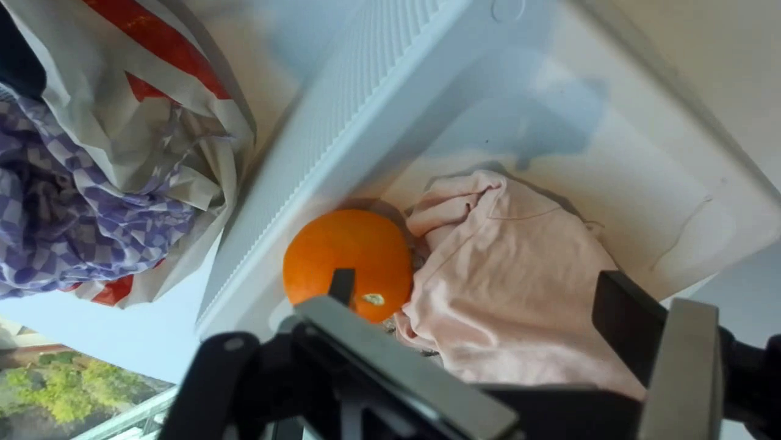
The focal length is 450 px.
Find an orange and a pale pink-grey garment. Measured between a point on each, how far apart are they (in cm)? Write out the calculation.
Orange: at (351, 239), depth ~ 23.7 cm
Pale pink-grey garment: at (497, 309), depth ~ 25.5 cm
Gap across the image ~ 9.1 cm
Depth gap = 25.5 - 23.7 = 1.8 cm
Straight-line distance = sqrt(gap across the image**2 + depth gap**2) = sqrt(9.1**2 + 1.8**2) = 9.3 cm
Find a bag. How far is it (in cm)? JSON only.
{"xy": [136, 98], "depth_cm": 32.9}
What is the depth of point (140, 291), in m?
0.437
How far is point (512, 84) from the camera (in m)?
0.211
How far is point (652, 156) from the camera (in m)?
0.240
